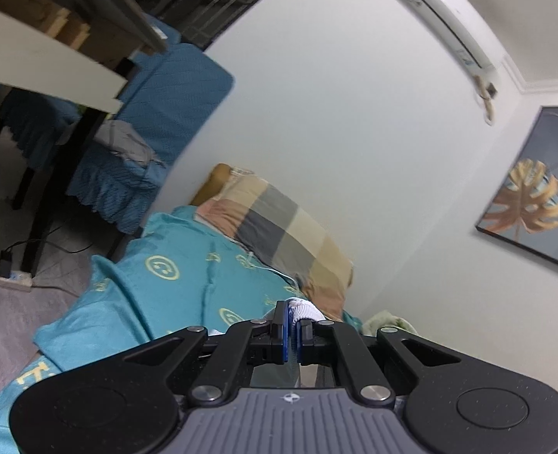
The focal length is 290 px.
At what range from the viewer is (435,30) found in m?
1.271

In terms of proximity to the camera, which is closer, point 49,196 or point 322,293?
point 49,196

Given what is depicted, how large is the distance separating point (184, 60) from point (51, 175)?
2.870 ft

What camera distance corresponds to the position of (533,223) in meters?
0.910

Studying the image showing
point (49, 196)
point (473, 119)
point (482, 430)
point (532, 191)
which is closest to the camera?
point (482, 430)

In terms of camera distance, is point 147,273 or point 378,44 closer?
point 147,273

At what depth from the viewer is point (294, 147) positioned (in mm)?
1383

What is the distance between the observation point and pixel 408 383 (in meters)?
0.064

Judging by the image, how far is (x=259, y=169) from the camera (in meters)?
1.383

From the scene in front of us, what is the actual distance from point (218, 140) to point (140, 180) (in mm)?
532

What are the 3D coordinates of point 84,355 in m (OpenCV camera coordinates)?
(-0.227, 0.143, 0.252)

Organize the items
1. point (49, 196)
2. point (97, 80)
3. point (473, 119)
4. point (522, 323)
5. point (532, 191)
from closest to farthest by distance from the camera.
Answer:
point (97, 80) < point (49, 196) < point (522, 323) < point (532, 191) < point (473, 119)

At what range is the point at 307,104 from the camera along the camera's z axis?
1345 mm

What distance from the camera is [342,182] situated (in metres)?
1.446

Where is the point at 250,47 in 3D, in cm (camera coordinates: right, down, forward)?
(-15.1, -90.9, 125.7)

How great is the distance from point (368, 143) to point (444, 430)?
4.984ft

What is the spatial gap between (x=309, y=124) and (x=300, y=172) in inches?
9.72

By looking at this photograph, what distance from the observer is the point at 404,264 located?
5.229 ft

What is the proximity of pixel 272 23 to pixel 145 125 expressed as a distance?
2.699 ft

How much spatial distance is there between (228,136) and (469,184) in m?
1.425

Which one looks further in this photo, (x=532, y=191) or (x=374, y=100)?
(x=374, y=100)

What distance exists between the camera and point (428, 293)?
1296 millimetres

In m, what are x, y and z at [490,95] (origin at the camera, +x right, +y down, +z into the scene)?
(1.393, -0.907, 1.400)
